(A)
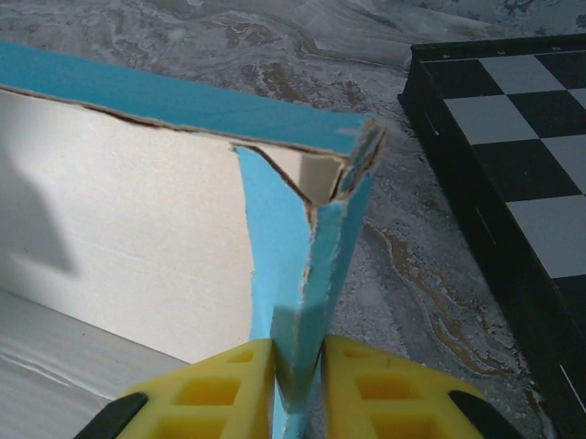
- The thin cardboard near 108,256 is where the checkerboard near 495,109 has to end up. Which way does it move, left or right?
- left
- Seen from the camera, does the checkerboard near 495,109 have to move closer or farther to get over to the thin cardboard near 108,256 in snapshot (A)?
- closer
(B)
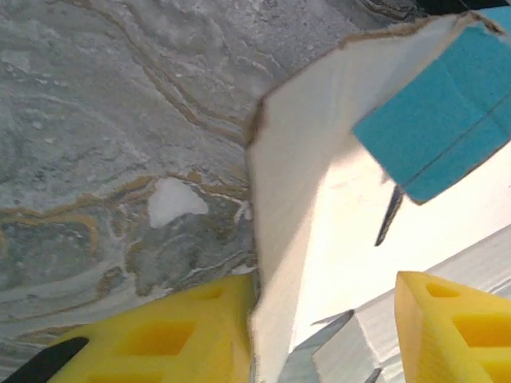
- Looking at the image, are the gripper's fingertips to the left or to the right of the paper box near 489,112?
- left
